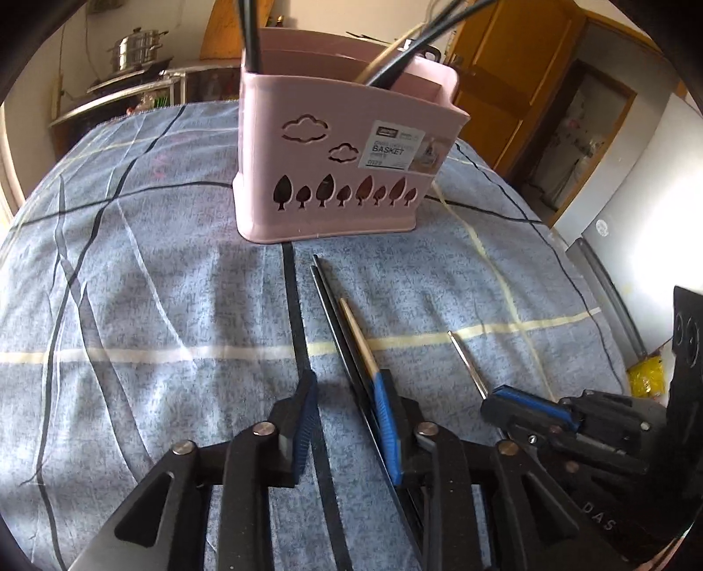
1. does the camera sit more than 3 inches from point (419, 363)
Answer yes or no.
Yes
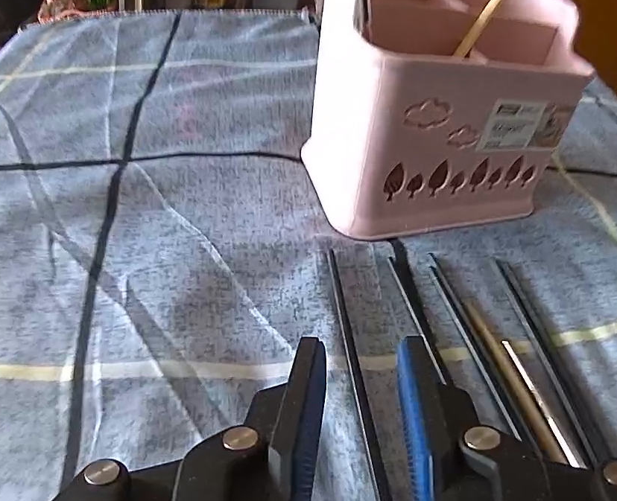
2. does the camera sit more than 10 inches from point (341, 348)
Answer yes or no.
No
